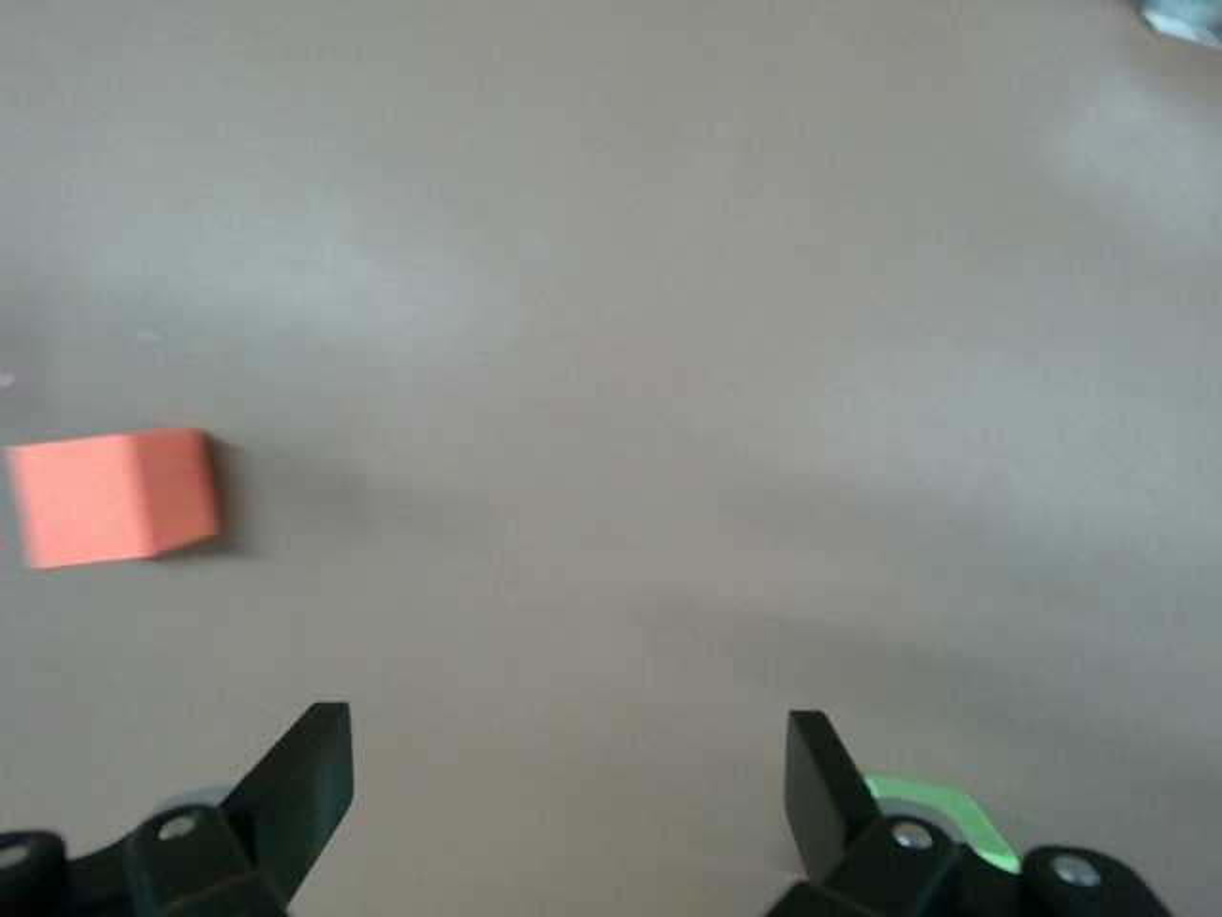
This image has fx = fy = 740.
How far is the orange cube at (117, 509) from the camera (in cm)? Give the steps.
Real size ≈ 6.2 cm
Edges: (109, 434), (123, 559)
Size in pixels = √((123 − 109)² + (559 − 434)²) = 126 px
Depth = focal length × real size / size in pixels = 740 × 6.2 / 126 = 36.4 cm
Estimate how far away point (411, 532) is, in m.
0.420
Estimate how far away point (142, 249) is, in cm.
40.7
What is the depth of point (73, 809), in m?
0.441
